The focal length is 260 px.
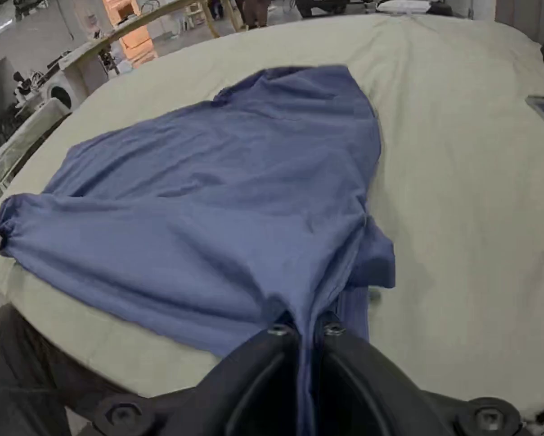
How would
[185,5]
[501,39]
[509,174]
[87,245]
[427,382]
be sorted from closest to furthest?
[427,382]
[509,174]
[87,245]
[501,39]
[185,5]

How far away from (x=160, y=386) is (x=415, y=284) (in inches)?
7.77

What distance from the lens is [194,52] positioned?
82.2 centimetres

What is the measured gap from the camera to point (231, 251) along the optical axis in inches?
6.65

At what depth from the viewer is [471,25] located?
501mm

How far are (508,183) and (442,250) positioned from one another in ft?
0.37

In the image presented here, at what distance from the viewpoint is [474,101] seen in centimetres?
25.0

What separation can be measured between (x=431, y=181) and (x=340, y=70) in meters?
0.22

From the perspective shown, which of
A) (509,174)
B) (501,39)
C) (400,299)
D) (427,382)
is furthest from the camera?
(501,39)

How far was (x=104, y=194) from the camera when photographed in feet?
0.96

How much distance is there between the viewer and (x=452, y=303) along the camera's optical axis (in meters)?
0.13

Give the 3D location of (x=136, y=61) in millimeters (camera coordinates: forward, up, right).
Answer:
(4501, 3347, -3135)

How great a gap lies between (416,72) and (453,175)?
0.25m

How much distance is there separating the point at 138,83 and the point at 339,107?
2.799 ft

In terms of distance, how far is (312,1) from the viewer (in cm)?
254.8

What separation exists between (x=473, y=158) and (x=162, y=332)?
316 millimetres

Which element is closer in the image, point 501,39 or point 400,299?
point 400,299

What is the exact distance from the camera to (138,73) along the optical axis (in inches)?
37.10

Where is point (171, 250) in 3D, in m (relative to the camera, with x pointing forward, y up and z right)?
(0.194, -0.026, -0.080)

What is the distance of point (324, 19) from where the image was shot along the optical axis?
73.7 cm

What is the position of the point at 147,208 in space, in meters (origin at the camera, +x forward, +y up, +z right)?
(0.236, 0.009, -0.124)

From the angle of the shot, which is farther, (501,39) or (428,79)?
(501,39)

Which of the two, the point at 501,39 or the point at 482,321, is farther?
the point at 501,39
